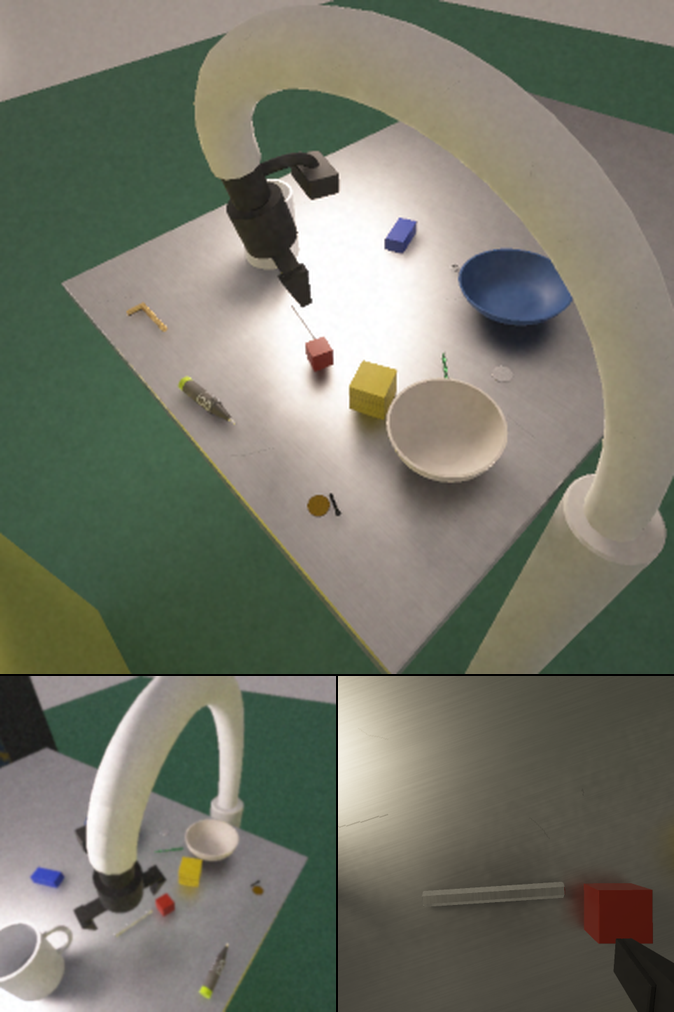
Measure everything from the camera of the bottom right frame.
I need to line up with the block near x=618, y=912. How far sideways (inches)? right: 3.0 inches
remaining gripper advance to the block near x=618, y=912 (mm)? approximately 52 millimeters
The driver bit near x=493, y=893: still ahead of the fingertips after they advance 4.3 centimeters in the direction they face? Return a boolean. true
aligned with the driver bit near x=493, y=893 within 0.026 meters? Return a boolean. true
